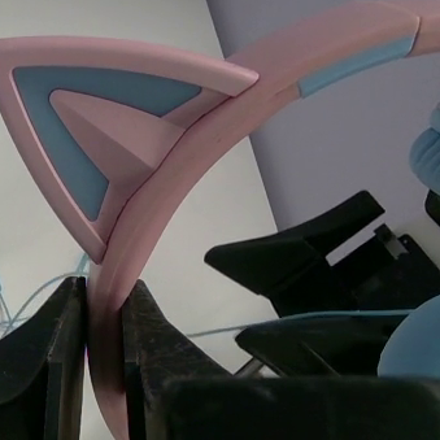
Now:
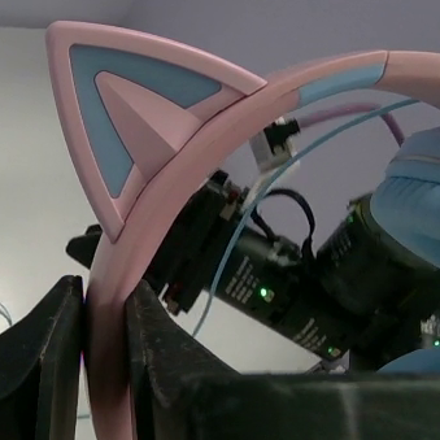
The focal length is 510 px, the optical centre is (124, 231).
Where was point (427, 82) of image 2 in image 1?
moved
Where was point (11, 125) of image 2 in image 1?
[66, 22]
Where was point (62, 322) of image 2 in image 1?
on the gripper
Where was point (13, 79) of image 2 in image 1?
out of view
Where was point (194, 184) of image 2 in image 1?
moved
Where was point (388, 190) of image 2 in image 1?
moved
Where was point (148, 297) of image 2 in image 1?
on the gripper
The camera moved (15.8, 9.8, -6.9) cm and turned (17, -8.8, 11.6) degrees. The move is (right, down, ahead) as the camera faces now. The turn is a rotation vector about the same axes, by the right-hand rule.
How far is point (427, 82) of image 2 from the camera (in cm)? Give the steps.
In image 1: it moved, so can't triangulate
Depth ~ 13.0 cm
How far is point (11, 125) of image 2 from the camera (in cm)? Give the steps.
In image 1: (66, 22)
Lens distortion: small
With the camera's turn undone = (66, 22) rotated by (-17, 8.8, -11.6) degrees = (123, 191)
Parallax in x = 123 - 11 = 112 px
Pixels from centre = 123 - 124 = -1 px
Depth = (focal length * move right - pixels from centre * move ahead) / parallax = (510 * 15.8 - (-1) * (-6.9)) / 112 = (8058 - 6.9) / 112 = 8051.1 / 112 = 71.9 cm
